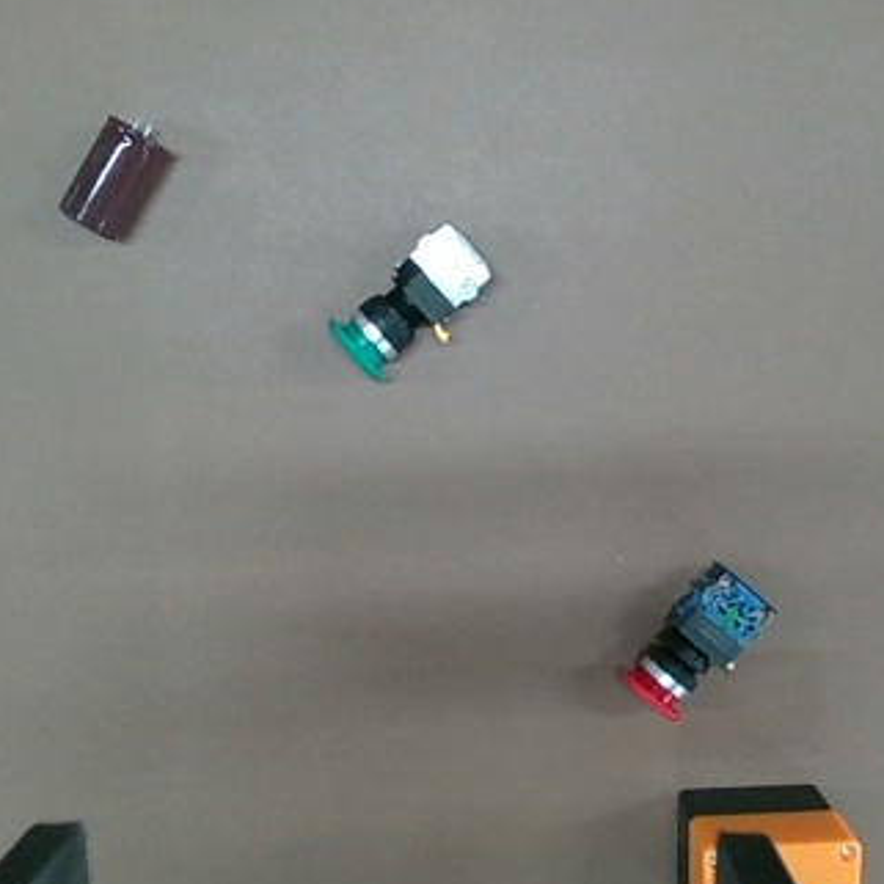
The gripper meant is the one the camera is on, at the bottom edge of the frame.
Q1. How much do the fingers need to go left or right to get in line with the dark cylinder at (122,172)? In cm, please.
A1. 15.2 cm left

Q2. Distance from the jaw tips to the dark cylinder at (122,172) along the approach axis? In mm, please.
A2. 350 mm

